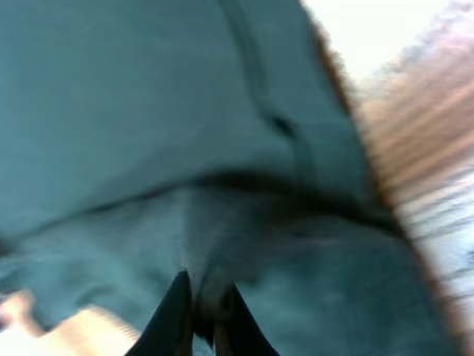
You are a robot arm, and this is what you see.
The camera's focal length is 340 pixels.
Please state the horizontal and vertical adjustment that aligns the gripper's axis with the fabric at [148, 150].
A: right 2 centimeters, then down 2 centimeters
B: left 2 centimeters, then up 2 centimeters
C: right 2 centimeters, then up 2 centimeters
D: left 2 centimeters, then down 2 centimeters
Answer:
B
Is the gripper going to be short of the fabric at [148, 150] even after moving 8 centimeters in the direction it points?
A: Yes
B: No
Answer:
B
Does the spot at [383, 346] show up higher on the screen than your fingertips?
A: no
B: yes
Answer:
A
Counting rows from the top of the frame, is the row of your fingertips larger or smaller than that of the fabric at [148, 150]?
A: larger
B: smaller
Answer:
A
